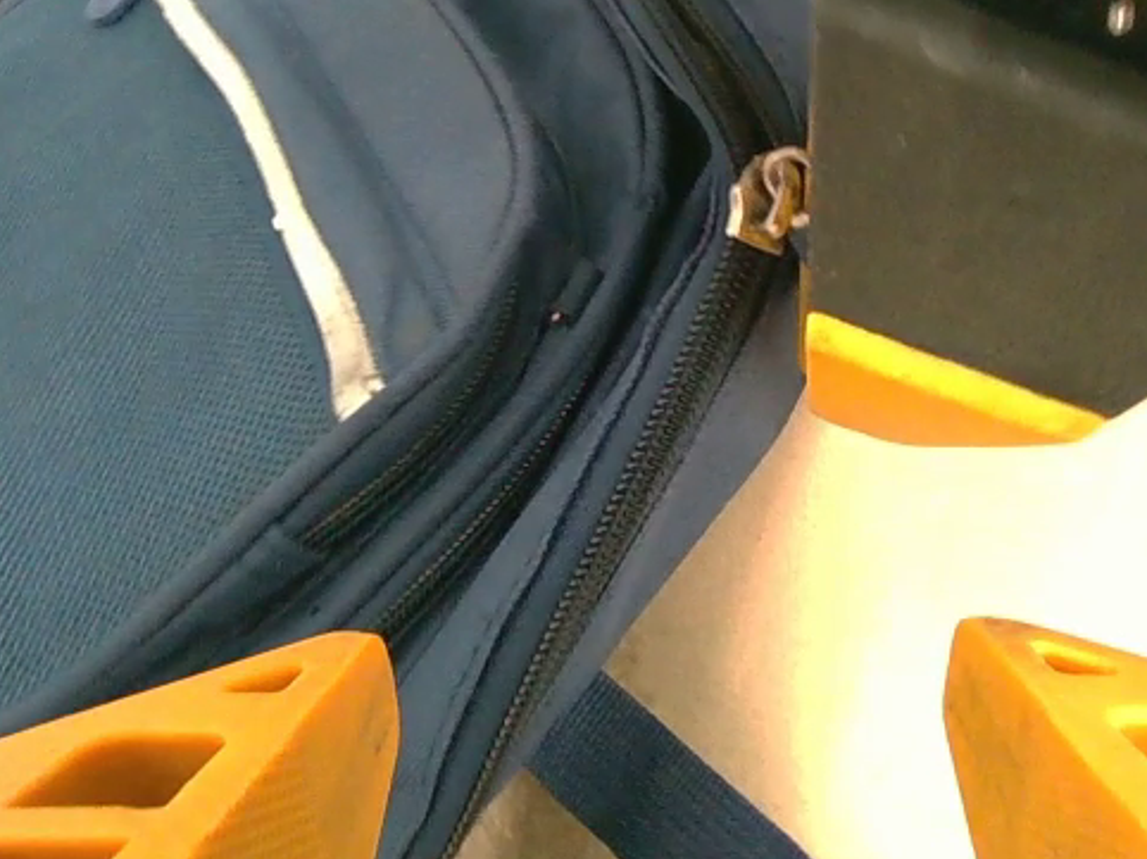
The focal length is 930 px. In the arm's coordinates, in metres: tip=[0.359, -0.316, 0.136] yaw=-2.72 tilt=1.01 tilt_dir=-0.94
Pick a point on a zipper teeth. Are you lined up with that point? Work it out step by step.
Zipper teeth: at (343, 517)
Where the gripper would land, going straight down: (839, 764)
Gap right in the image ≈ -0.064 m
Gap up in the image ≈ 0.031 m
Image right, in the arm's axes = (cos(yaw), sin(yaw)) = (cos(-2.72), sin(-2.72)) = (-0.912, -0.409)
Image up, in the arm's axes = (-sin(yaw), cos(yaw)) = (0.409, -0.912)
Move = gap right × image right + gap up × image up = -0.064 × (-0.912, -0.409) + 0.031 × (0.409, -0.912) = (0.071, -0.002) m
Goal = tip + move = (0.359, -0.316) + (0.071, -0.002) = (0.430, -0.318) m
Distance to move = √(0.071² + (-0.002)²) = 0.071 m
Lined up (within 0.02 m)? 0.071 ≥ 0.02, so no
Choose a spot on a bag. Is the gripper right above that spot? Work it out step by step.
Bag: at (334, 303)
Where the gripper would land, going straight down: (839, 764)
Gap right in the image ≈ -0.071 m
Gap up in the image ≈ 0.070 m
Image right, in the arm's axes = (cos(yaw), sin(yaw)) = (cos(-2.72), sin(-2.72)) = (-0.912, -0.409)
Image up, in the arm's axes = (-sin(yaw), cos(yaw)) = (0.409, -0.912)
Move = gap right × image right + gap up × image up = -0.071 × (-0.912, -0.409) + 0.070 × (0.409, -0.912) = (0.093, -0.035) m
Goal = tip + move = (0.359, -0.316) + (0.093, -0.035) = (0.452, -0.351) m
Distance to move = √(0.093² + (-0.035)²) = 0.099 m
Lined up (within 0.02 m)? 0.099 ≥ 0.02, so no
